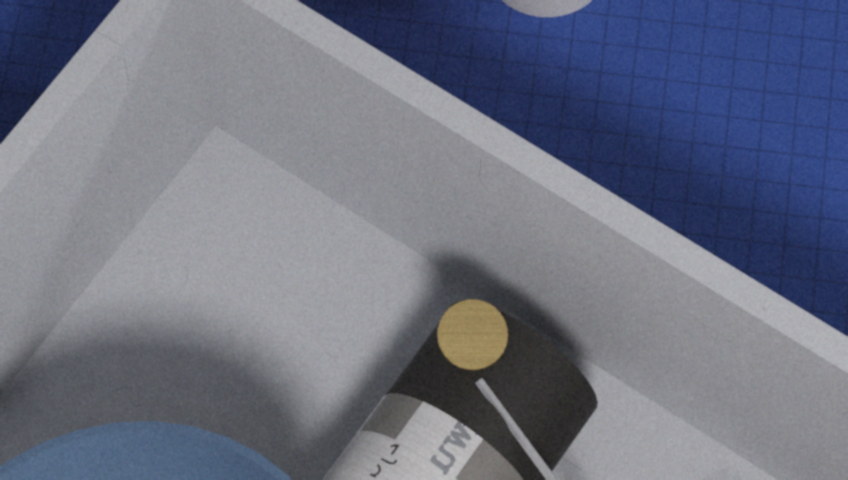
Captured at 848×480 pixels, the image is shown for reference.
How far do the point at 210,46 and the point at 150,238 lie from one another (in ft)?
0.272

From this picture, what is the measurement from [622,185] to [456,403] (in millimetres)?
137

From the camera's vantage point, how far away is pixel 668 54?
39.08 inches

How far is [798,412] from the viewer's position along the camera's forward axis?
0.862 meters

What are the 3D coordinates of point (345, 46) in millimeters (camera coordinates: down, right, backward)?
(-62, -25, -860)

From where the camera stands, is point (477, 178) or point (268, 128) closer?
point (477, 178)

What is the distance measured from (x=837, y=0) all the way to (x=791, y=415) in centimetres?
20.0

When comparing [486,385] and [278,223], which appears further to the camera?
[278,223]

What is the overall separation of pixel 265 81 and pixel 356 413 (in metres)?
0.120

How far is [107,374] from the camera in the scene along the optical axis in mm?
941

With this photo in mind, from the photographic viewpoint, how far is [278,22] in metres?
0.864

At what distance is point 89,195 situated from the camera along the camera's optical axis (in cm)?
90.8

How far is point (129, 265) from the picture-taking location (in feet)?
3.142

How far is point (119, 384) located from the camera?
940 mm

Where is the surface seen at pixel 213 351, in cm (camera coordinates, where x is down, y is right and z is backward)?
(3.9, -7.4, -94.4)

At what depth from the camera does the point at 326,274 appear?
95.5 cm

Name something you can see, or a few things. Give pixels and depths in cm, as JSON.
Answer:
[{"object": "coin", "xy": [472, 334], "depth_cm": 87.6}]
